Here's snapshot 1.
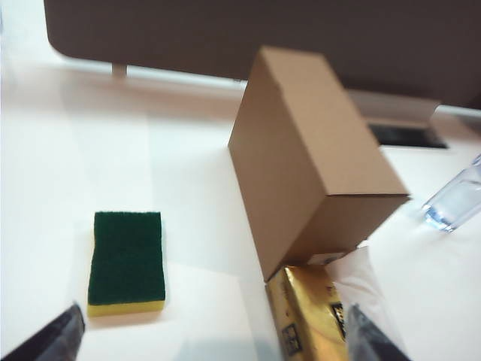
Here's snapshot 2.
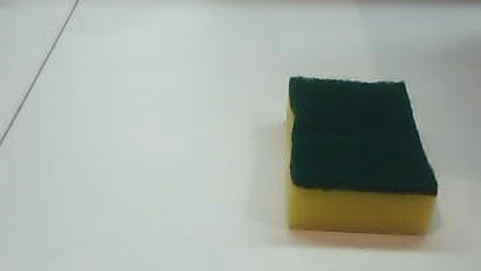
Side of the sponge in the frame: right.
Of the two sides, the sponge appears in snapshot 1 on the left.
